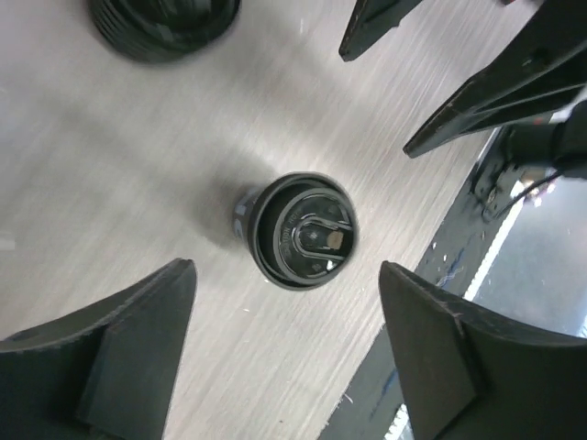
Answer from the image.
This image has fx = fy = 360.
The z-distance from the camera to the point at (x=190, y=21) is 24.0 cm.
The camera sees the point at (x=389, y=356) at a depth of 46.0 cm.
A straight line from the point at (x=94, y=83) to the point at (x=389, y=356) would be 43.4 cm long.
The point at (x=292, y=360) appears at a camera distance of 39.4 cm.
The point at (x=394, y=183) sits 42.5 cm from the camera.
